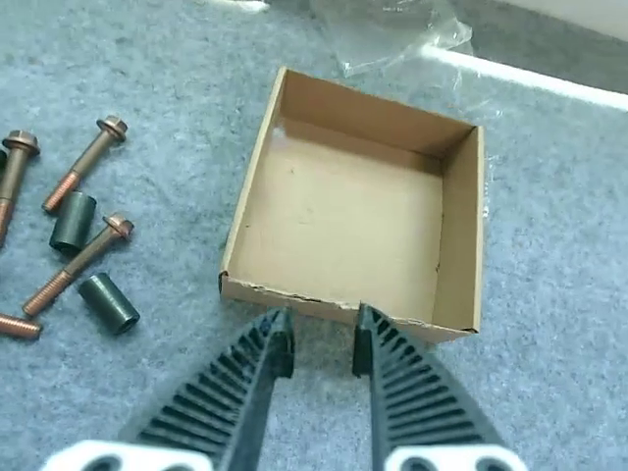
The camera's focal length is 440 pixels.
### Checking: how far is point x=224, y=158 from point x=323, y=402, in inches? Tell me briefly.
The real-world distance between point x=224, y=158 and point x=323, y=402 is approximately 7.0 inches.

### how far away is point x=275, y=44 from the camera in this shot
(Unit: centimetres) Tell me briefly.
Point x=275, y=44 lies at roughly 37.1 centimetres from the camera.

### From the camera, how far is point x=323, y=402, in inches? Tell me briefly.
Measured from the camera, point x=323, y=402 is 10.6 inches away.

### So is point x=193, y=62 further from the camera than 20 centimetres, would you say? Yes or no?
Yes

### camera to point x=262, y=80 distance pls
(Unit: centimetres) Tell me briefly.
The depth of point x=262, y=80 is 35.2 centimetres.

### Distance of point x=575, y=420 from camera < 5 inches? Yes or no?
No

